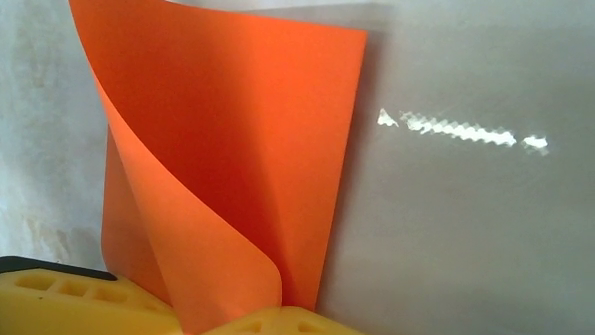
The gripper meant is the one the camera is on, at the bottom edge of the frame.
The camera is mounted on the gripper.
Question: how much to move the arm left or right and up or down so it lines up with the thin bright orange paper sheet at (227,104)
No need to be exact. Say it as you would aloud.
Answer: Left by thirteen millimetres and up by forty-seven millimetres.

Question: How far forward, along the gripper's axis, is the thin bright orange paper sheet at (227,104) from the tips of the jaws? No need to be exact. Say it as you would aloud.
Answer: Twenty-three millimetres.

